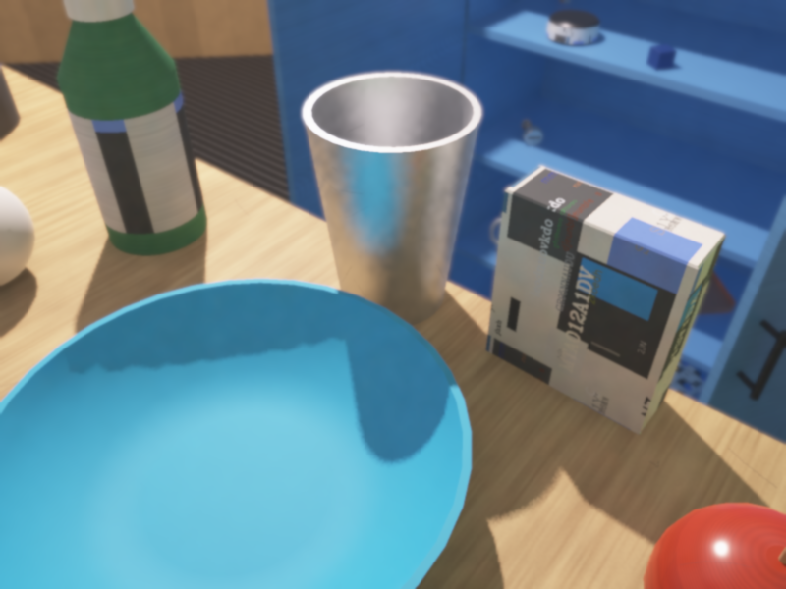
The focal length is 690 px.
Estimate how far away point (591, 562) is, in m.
0.25
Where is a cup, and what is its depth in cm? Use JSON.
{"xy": [393, 188], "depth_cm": 27.8}
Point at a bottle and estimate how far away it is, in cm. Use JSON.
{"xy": [131, 129], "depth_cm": 33.7}
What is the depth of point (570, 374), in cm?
29.7
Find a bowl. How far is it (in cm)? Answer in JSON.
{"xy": [234, 447], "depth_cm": 28.0}
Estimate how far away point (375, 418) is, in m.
0.28
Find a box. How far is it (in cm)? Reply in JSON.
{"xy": [596, 293], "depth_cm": 26.5}
